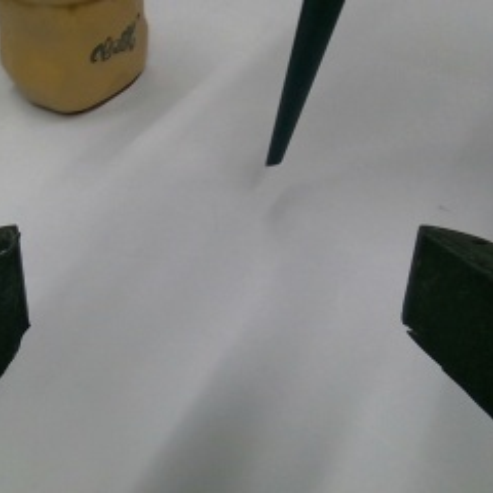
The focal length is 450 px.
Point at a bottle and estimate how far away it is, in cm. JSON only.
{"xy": [74, 42], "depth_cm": 21.4}
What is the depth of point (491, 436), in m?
0.15
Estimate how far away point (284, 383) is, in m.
0.16
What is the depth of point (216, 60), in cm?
28.4
